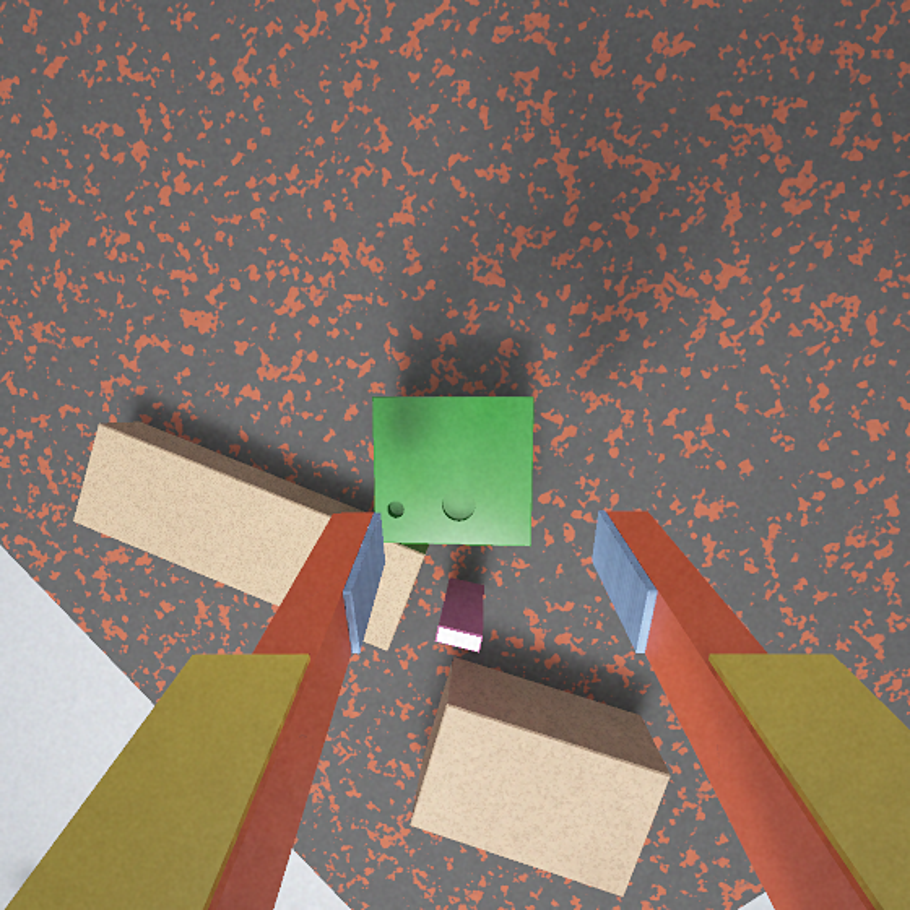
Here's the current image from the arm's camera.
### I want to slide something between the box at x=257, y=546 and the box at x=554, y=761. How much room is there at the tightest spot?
40 mm

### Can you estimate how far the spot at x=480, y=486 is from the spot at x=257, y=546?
132 mm

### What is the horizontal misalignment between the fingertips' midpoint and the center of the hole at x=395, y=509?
44 mm

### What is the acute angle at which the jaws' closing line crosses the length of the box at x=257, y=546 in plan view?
22 deg

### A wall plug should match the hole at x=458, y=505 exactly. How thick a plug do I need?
16 mm

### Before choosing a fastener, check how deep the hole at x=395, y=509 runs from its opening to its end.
6 mm

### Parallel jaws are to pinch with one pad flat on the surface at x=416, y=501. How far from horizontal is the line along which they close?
90 deg

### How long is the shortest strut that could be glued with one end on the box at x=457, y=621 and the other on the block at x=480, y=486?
37 mm

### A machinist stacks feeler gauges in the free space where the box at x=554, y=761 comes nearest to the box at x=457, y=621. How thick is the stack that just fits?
41 mm

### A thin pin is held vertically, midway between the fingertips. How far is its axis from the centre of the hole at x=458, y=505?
14 mm

